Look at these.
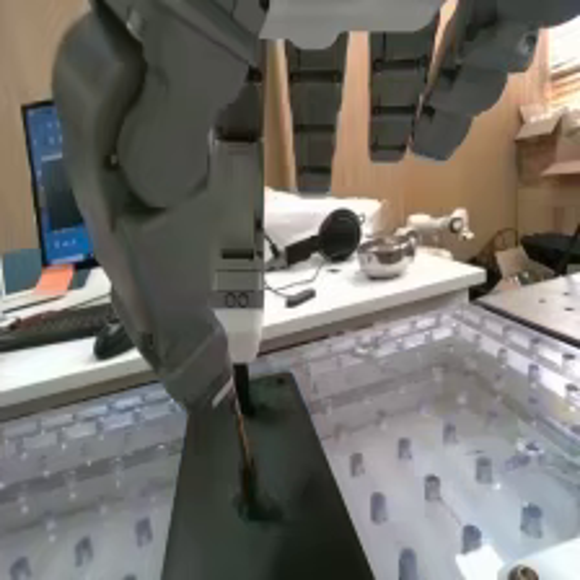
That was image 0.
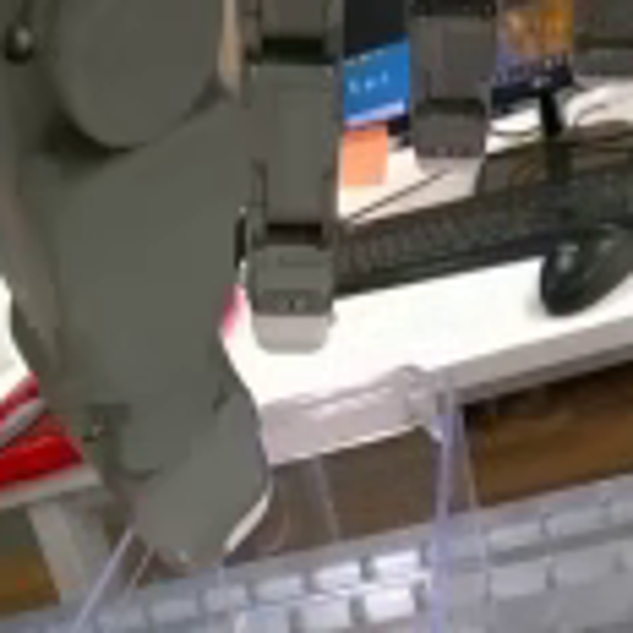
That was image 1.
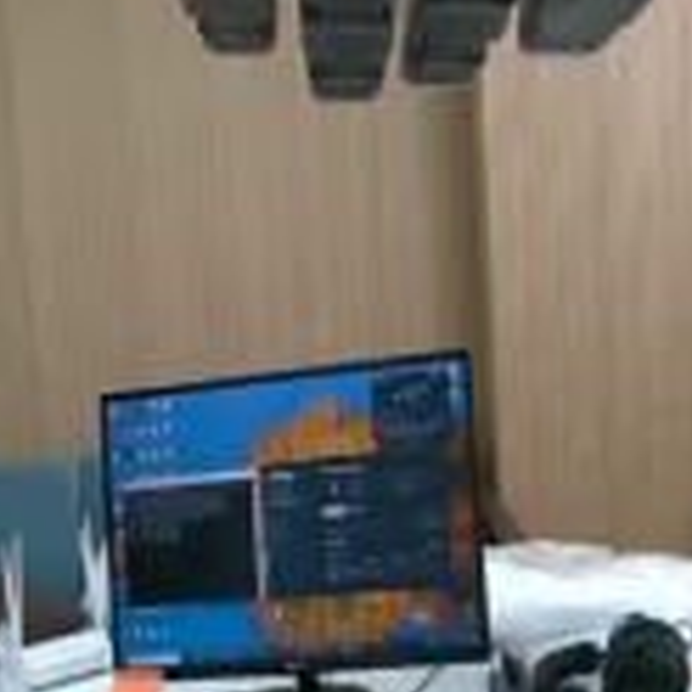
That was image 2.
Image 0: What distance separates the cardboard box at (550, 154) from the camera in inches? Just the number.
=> 102.7
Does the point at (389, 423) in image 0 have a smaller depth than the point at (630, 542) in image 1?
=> Yes.
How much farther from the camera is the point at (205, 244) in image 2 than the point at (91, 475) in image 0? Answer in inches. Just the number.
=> 98.5
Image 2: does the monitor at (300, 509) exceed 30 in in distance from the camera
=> Yes.
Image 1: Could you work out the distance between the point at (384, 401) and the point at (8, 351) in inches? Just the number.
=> 32.1
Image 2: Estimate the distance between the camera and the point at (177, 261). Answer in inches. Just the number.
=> 106.0
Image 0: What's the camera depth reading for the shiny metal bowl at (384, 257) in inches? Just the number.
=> 27.1
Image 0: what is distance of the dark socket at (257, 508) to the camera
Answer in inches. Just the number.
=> 5.5
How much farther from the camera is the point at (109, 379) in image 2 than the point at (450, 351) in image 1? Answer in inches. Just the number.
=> 82.5
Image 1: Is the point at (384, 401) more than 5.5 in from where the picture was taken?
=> Yes.
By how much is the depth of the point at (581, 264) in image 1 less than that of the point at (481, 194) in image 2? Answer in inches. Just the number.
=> 80.4
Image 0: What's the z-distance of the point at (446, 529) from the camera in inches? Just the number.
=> 5.1
